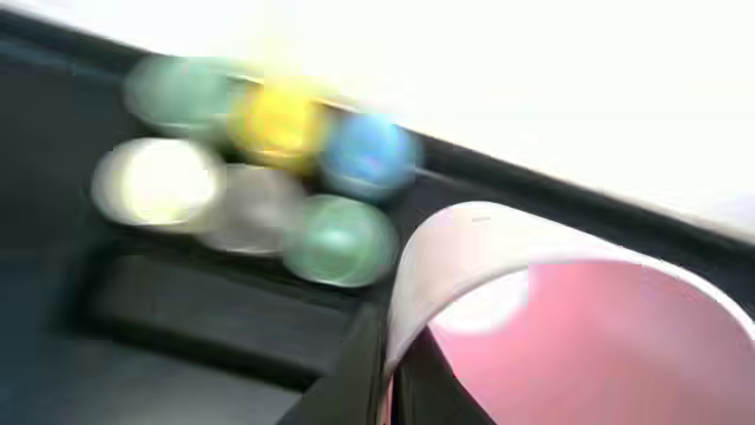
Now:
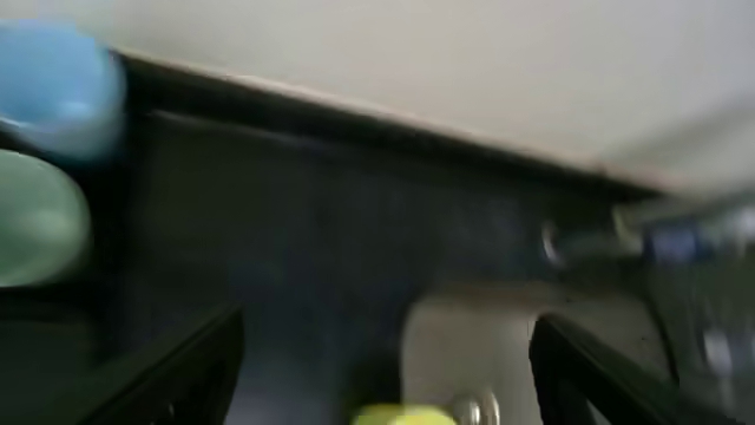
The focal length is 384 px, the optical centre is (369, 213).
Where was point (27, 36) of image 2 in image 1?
[370, 121]
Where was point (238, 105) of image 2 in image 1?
[479, 168]
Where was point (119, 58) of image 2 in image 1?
[408, 131]
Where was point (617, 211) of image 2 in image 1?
out of view
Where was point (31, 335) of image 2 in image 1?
[329, 316]
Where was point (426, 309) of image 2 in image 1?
hidden
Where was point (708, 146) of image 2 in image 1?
out of view
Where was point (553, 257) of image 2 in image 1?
out of view
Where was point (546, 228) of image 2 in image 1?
out of view
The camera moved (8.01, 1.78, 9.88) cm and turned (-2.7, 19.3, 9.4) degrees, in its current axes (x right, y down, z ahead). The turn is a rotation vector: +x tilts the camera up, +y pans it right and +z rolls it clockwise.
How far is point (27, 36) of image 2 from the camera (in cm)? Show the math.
Match in image 1: (370, 121)
Lens distortion: small
Without the rotation = (370, 121) rotated by (2.7, -19.3, -9.4) degrees = (217, 107)
Parallax in x = 217 - 27 = 190 px
Pixels from centre = 217 - 369 = -152 px
Depth = (focal length * move right - pixels from centre * move ahead) / parallax = (384 * 8.01 - (-152) * 9.88) / 190 = (3075.84 - (-1501.76)) / 190 = 4577.6 / 190 = 24.1 cm
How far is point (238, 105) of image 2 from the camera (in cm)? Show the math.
Match in image 1: (479, 168)
Lens distortion: small
Without the rotation = (479, 168) rotated by (2.7, -19.3, -9.4) degrees = (338, 145)
Parallax in x = 338 - 238 = 100 px
Pixels from centre = 338 - 369 = -31 px
Depth = (focal length * move right - pixels from centre * move ahead) / parallax = (384 * 8.01 - (-31) * 9.88) / 100 = (3075.84 - (-306.28)) / 100 = 3382.12 / 100 = 33.8 cm
